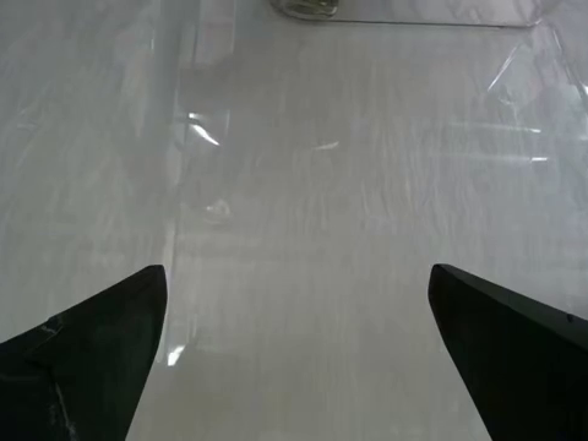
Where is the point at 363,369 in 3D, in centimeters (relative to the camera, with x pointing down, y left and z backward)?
(7.6, -3.5, -20.6)

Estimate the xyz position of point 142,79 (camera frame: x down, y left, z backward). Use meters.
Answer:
(-0.090, 0.097, -0.247)

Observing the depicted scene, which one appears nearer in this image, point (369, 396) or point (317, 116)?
point (369, 396)

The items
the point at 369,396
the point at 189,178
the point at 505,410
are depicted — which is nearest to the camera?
the point at 505,410

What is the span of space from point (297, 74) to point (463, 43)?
138 millimetres

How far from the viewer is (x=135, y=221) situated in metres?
0.21

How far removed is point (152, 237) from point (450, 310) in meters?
0.16

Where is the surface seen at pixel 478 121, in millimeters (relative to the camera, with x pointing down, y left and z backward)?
(-68, -127, -283)

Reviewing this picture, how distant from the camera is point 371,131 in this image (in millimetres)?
263

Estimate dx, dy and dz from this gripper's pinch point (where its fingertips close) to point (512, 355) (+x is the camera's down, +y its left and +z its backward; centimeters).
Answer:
(0.8, -3.9, 3.0)

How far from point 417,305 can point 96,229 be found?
0.18m

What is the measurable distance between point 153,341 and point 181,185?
142 millimetres

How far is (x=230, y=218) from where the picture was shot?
223 mm

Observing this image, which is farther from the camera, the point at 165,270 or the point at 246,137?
the point at 246,137

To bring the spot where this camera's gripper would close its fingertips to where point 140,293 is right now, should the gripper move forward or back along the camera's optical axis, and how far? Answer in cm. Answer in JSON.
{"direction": "back", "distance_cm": 2.4}

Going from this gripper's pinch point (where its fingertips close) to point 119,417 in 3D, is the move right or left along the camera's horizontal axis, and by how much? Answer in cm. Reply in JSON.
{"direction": "left", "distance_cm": 3.9}

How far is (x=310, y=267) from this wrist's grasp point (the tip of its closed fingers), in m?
0.11

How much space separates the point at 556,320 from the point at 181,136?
0.21 metres

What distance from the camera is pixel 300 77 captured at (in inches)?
10.65

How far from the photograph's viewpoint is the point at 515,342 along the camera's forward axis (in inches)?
3.11

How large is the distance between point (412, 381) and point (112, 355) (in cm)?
17.4

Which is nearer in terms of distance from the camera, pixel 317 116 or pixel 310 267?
pixel 310 267

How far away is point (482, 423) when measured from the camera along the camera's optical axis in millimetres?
207

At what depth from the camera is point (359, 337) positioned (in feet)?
0.69

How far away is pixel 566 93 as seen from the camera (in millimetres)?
309

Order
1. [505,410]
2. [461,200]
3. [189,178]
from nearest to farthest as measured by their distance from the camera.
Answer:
1. [505,410]
2. [189,178]
3. [461,200]

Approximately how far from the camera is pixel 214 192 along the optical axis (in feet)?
0.74
